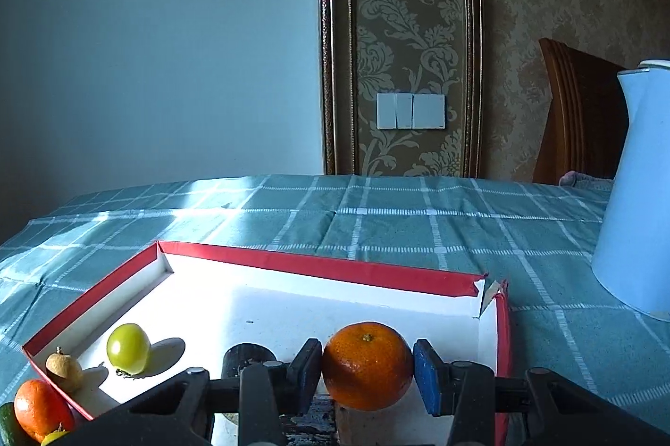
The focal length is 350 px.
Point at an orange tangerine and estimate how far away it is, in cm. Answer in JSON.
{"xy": [366, 365], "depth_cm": 12.2}
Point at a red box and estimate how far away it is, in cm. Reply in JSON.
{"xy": [324, 265], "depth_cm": 27.6}
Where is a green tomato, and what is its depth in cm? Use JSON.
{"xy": [128, 348], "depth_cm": 18.8}
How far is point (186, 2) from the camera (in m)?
0.604
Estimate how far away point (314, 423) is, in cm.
14.0
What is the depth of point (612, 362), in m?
0.208
